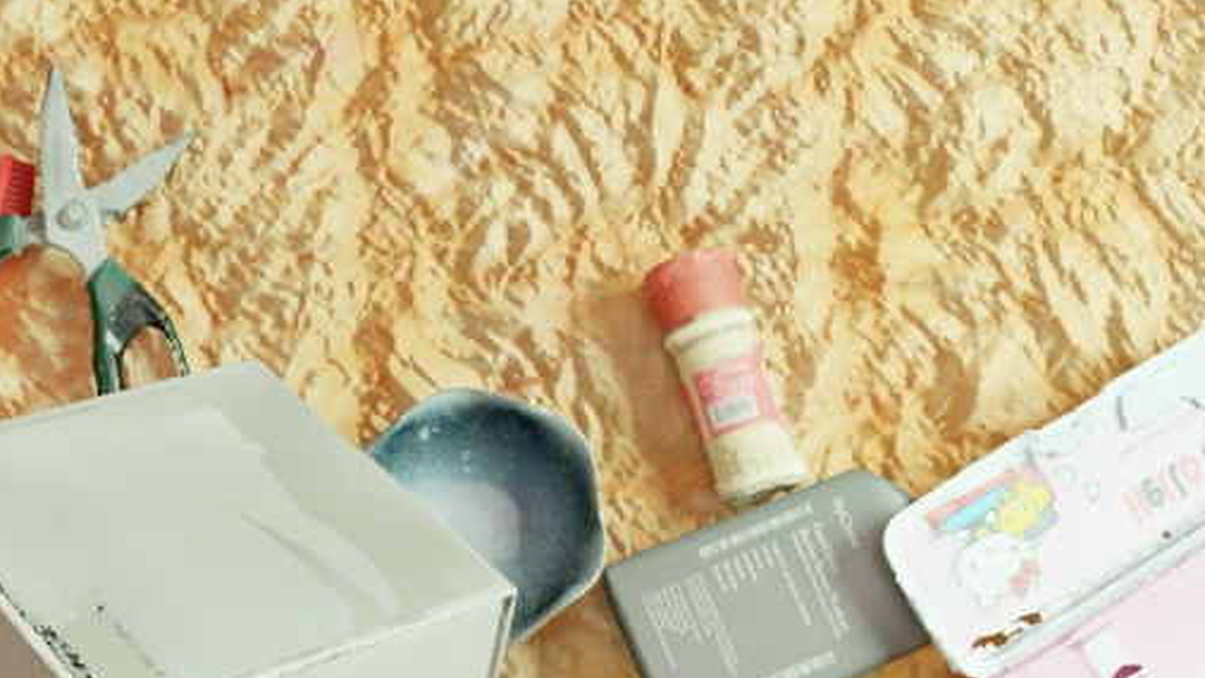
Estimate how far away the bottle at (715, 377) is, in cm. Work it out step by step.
Edge pixels: (682, 253), (772, 496)
True size ≈ 11.1 cm
Apparent size = √((772 − 682)² + (496 − 253)²) = 259 px
Focal length ≈ 2190 px
Depth = focal length × true size / apparent size = 2190 × 11.1 / 259 = 93.9 cm
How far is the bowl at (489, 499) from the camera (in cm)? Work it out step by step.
Edge pixels: (426, 397), (580, 597)
True size ≈ 10.7 cm
Apparent size = √((580 − 426)² + (597 − 397)²) = 252 px
Depth = focal length × true size / apparent size = 2190 × 10.7 / 252 = 93.0 cm
